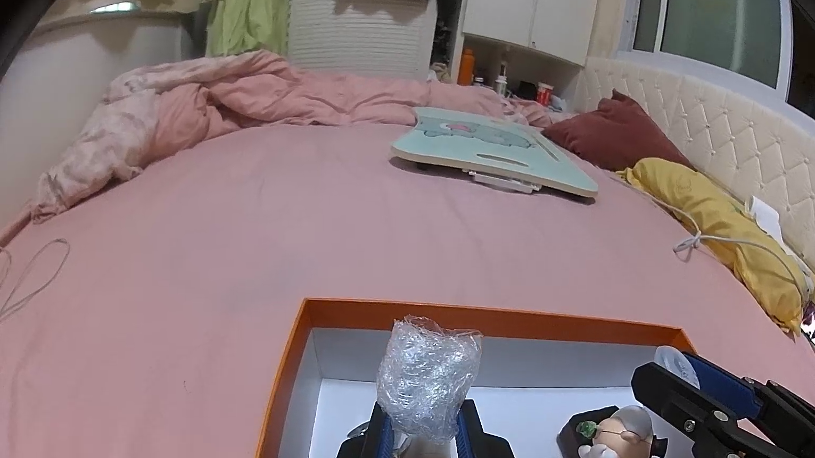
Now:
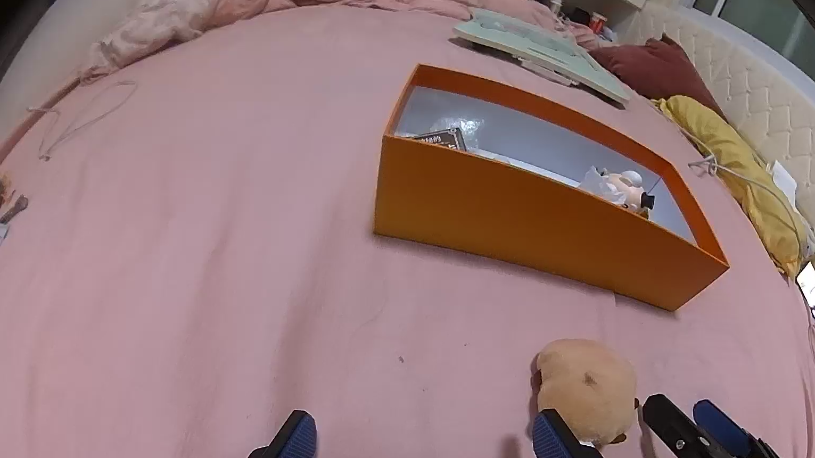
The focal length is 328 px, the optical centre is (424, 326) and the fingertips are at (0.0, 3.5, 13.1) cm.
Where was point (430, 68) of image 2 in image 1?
[324, 303]
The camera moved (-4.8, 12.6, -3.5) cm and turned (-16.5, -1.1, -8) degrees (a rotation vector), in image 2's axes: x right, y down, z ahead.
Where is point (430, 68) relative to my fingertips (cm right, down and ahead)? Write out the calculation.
Same point in image 1: (324, 303)
Lens distortion: too large to triangulate
Depth by eye ≈ 18.4 cm
Right of the camera ≈ 0.5 cm
Down from the camera ≈ -18.7 cm
Offset = (right, down, depth) - fingertips = (0.5, -18.7, 18.4) - (0.0, 3.5, 13.1) = (0.5, -22.2, 5.3) cm
Would the fingertips close on that exact spot? no
